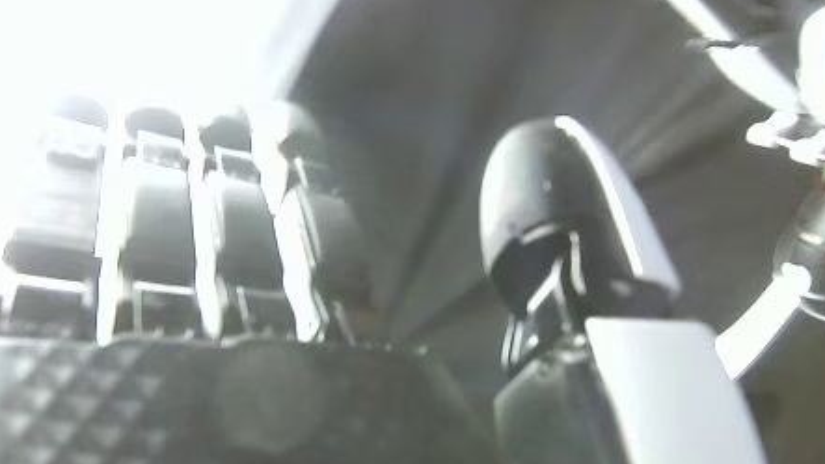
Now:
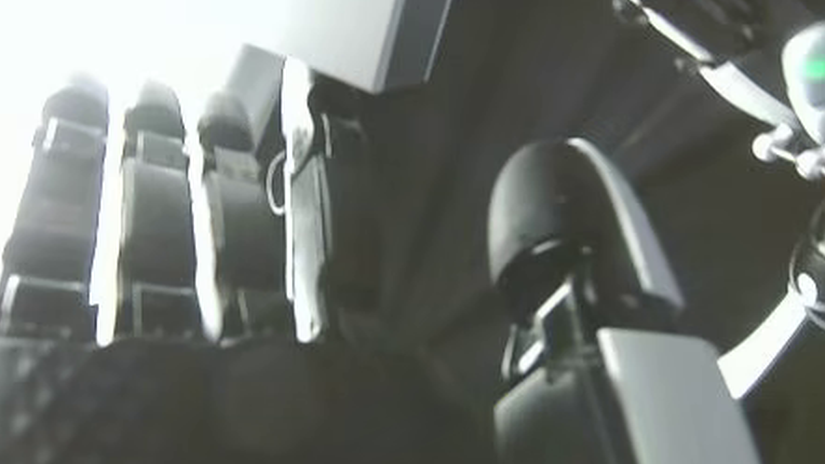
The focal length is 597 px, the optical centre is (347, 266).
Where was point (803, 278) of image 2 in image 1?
[790, 267]
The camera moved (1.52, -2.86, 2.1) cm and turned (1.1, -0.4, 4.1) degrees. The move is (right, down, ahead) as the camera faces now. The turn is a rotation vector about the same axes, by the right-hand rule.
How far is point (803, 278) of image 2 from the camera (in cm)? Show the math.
Match in image 1: (790, 267)
Lens distortion: too large to triangulate
Depth ~ 46.6 cm
